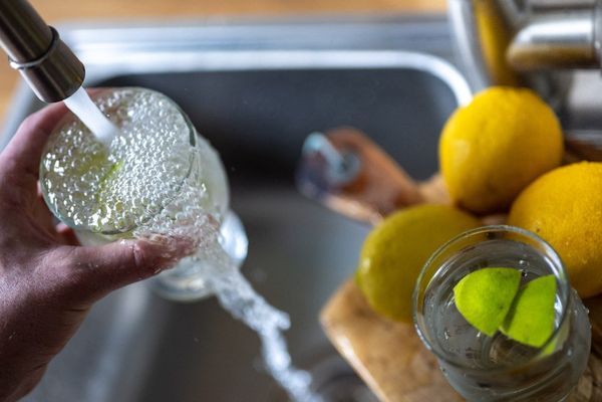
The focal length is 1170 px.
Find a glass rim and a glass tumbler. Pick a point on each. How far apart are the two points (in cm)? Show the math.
Glass rim: at (72, 119), depth ≈ 63.1 cm
Glass tumbler: at (169, 196), depth ≈ 60.0 cm
Difference across the image ≈ 6.9 cm
Depth difference = 63.1 - 60.0 = 3.1 cm
Total distance = sqrt(difference across the image^2 + depth difference^2) = sqrt(6.9^2 + 3.1^2) = 7.6 cm
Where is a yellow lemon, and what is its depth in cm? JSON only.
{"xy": [498, 148], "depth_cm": 61.9}
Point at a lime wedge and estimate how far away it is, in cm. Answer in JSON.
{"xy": [532, 313], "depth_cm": 53.0}
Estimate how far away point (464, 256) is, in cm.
56.5
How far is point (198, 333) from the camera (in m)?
0.83
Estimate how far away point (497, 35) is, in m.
0.69
